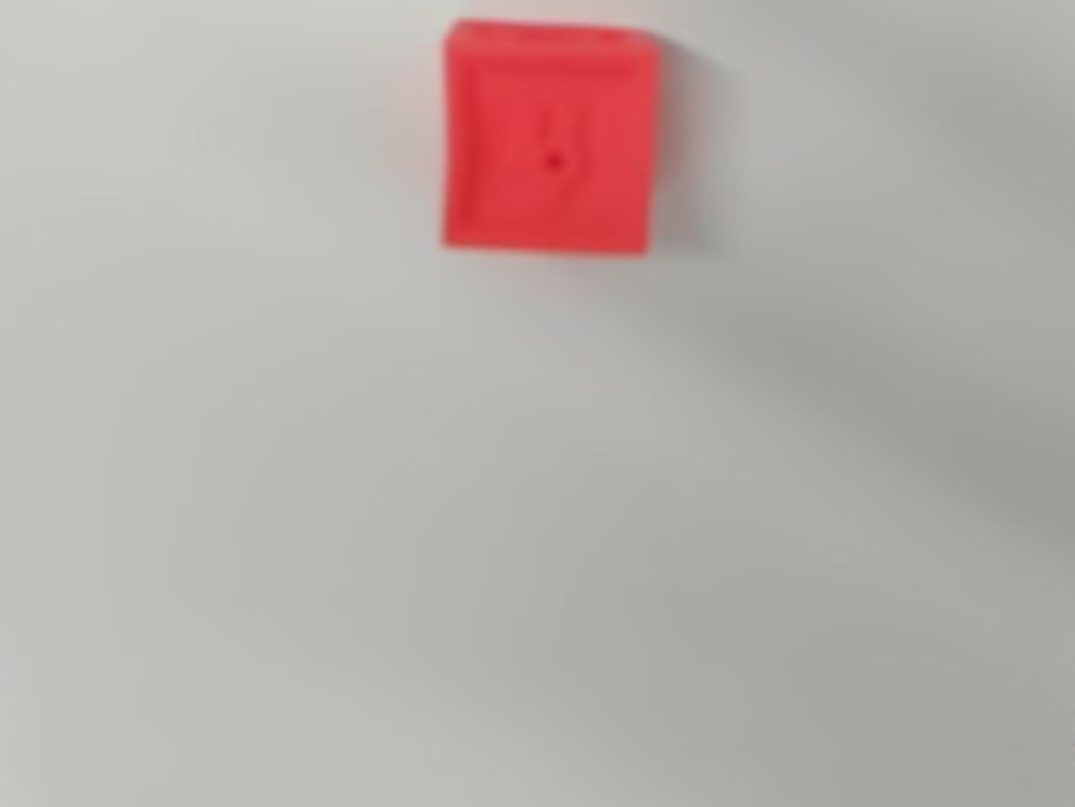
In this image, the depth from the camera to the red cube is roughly 350 mm.
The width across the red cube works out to 51 mm.
